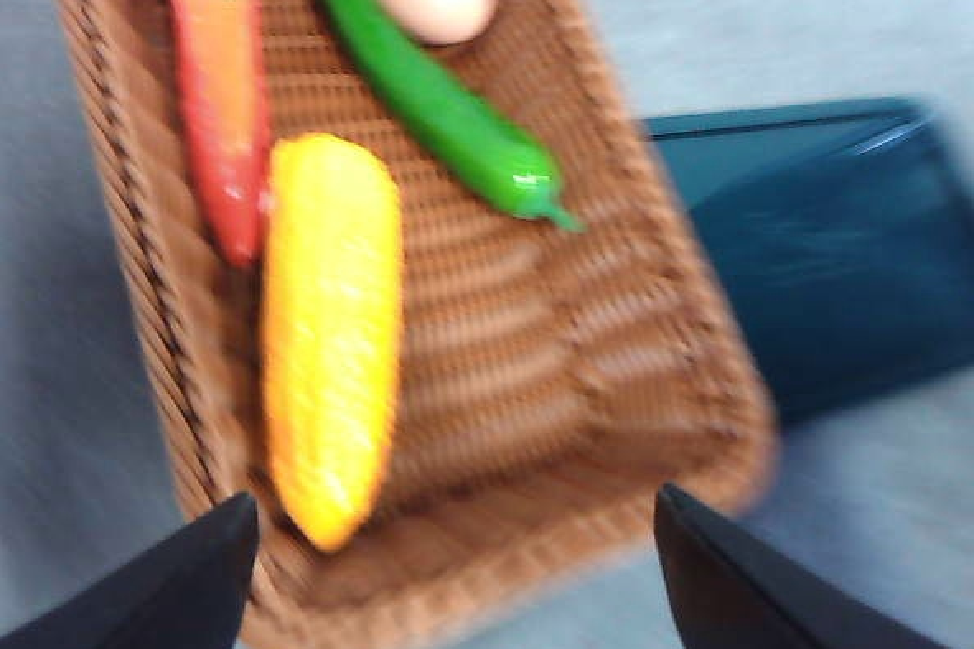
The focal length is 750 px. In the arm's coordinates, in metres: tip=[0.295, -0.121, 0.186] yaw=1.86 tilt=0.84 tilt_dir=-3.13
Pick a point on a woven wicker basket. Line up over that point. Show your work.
Woven wicker basket: at (645, 378)
Going straight down, the gripper lands at: (355, 585)
Offset right in the picture ≈ 0.112 m
Offset up in the picture ≈ 0.082 m
Picture right, in the arm's axes = (cos(yaw), sin(yaw)) = (cos(1.86), sin(1.86)) = (-0.285, 0.958)
Picture up, in the arm's axes = (-sin(yaw), cos(yaw)) = (-0.958, -0.285)
Move = offset right * picture right + offset up * picture up = 0.112 * (-0.285, 0.958) + 0.082 * (-0.958, -0.285) = (-0.110, 0.084) m
Target = tip + move = (0.295, -0.121) + (-0.110, 0.084) = (0.185, -0.037) m
Distance to move = sqrt((-0.110)^2 + 0.084^2) = 0.138 m
Already lined up (within 0.02 m)? 0.138 >= 0.02, so no
